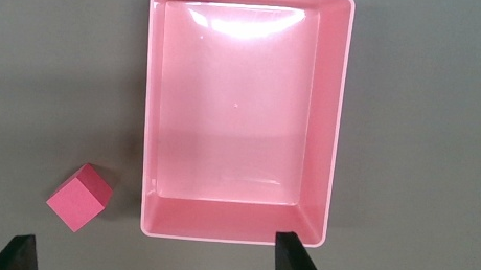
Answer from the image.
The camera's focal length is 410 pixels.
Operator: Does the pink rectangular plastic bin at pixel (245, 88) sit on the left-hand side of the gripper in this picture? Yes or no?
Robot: No
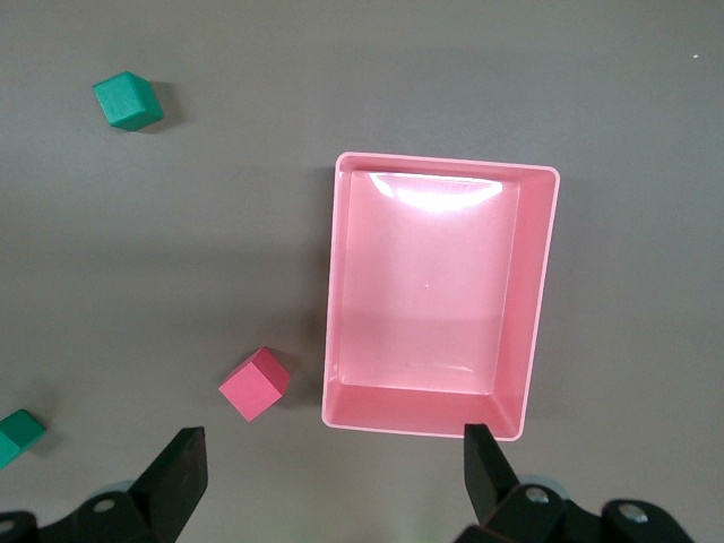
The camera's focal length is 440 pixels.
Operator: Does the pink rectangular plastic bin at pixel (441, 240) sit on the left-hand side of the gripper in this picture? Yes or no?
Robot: No
